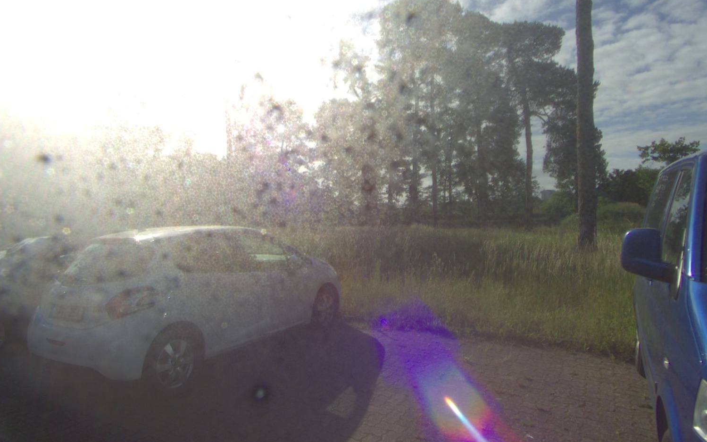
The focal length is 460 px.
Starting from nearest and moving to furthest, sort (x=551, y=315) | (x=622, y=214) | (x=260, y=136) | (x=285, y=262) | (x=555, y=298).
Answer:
1. (x=285, y=262)
2. (x=551, y=315)
3. (x=555, y=298)
4. (x=622, y=214)
5. (x=260, y=136)

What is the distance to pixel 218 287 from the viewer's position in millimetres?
4516

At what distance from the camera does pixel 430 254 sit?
11.1 metres

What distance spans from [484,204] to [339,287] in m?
39.9

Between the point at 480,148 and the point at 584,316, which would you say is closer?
the point at 584,316

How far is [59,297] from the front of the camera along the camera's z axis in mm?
3995

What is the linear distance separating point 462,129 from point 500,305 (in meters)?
43.1

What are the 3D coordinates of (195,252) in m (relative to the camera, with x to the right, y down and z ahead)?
(-1.57, 0.30, 4.49)

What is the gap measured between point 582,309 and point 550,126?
4207 centimetres

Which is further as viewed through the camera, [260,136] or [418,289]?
[260,136]

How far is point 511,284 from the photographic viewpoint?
8.20 meters

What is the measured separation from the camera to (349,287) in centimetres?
788

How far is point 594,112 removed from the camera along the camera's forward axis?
1361 centimetres

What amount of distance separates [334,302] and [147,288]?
9.86 feet

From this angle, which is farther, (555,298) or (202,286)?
(555,298)

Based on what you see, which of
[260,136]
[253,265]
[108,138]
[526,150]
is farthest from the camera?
[260,136]

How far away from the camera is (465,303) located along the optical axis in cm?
660

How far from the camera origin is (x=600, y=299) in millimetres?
6206

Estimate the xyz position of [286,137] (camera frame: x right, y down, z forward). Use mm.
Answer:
(-8464, -9933, 57551)

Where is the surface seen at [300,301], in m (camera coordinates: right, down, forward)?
(-0.67, 0.96, 5.71)

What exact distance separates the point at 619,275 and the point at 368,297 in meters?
3.66

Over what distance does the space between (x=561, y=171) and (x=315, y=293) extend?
42845mm

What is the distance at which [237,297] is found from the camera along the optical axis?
4727mm
